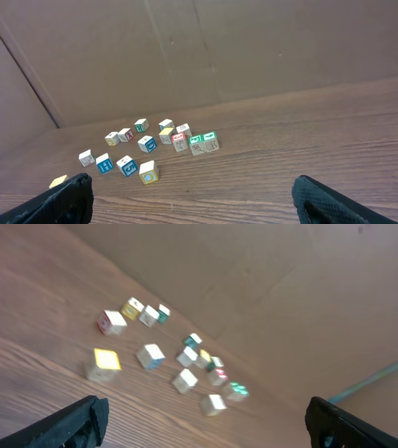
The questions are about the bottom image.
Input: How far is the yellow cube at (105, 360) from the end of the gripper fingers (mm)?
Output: 208 millimetres
